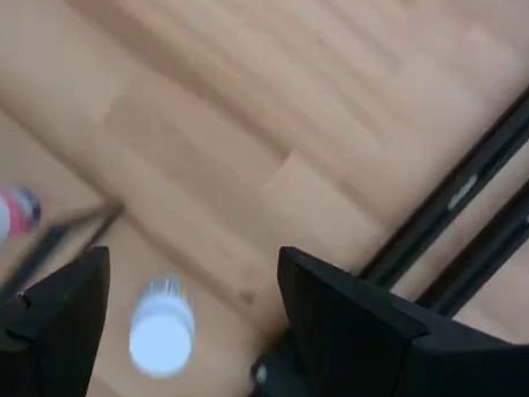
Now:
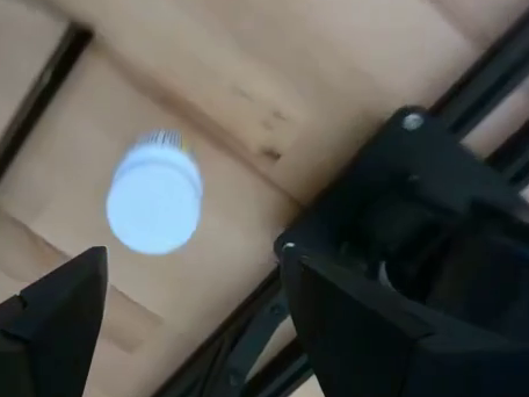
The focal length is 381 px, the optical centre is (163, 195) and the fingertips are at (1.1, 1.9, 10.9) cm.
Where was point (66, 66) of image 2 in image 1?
[104, 229]
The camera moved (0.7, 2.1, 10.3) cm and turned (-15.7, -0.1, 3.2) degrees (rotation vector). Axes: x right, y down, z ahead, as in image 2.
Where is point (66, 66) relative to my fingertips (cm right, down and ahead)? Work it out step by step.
Match in image 1: (104, 229)
Lens distortion: small
Corrected for the turn = (104, 229) rotated by (15.7, 0.1, -3.2) degrees = (103, 127)
Disparity in y = 127 - 66 = 61 px
Pixels from centre = 127 - 195 = -68 px
Depth = (focal length * move down - pixels from centre * move ahead) / disparity = (381 * 2.1 - (-68) * 10.3) / 61 = (800.1 - (-700.4)) / 61 = 1500.5 / 61 = 24.6 cm
Right of the camera = (x - centre x) * depth / focal length = (66 - 163) * 24.6 / 381 = -6.3 cm
Down from the camera = (y - centre y) * depth / focal length = (66 - 195) * 24.6 / 381 = -8.3 cm
From the fingertips = (right, down, depth) - fingertips = (-6.3, -8.3, 24.6) - (1.1, 1.9, 10.9) = (-7.4, -10.2, 13.7) cm
Between the fingers? no
